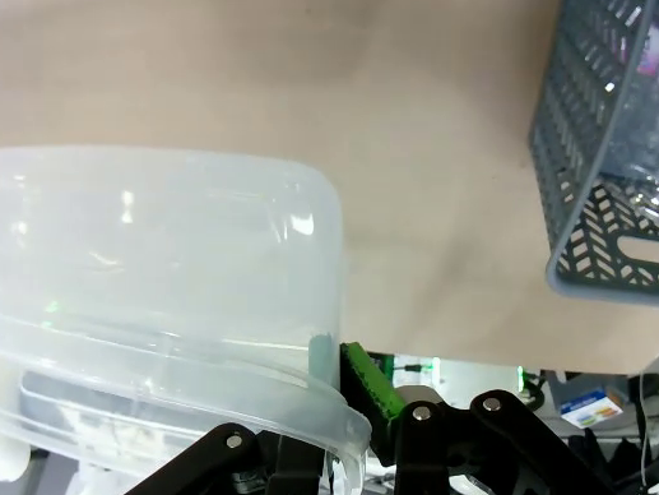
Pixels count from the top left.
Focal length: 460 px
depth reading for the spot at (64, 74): 31.5 cm.
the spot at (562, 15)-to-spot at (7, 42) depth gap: 5.1 cm.
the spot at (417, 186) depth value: 36.1 cm.
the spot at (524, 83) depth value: 28.4 cm.
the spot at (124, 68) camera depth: 31.0 cm.
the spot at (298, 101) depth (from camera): 31.9 cm.
